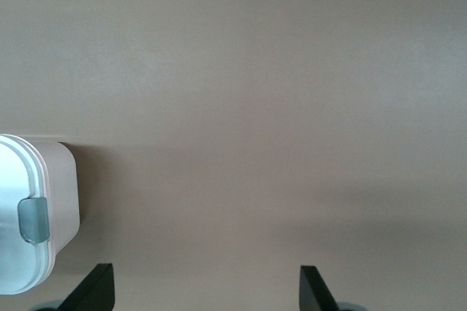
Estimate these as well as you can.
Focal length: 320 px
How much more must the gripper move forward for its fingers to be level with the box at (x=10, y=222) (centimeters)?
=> 26.4
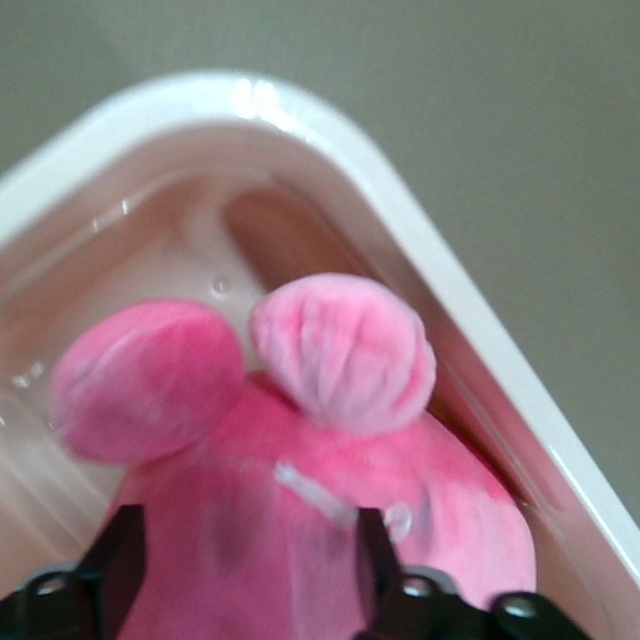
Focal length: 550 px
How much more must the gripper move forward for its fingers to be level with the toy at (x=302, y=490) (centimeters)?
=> 0.6
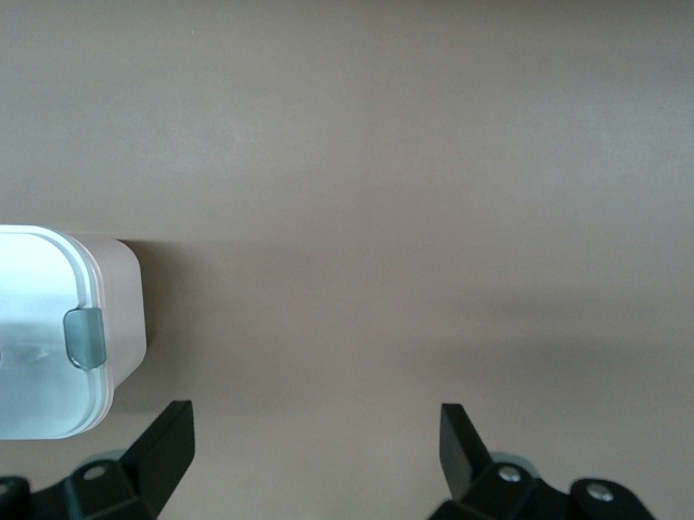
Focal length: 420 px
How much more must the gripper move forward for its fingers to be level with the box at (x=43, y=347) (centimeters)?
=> 26.4
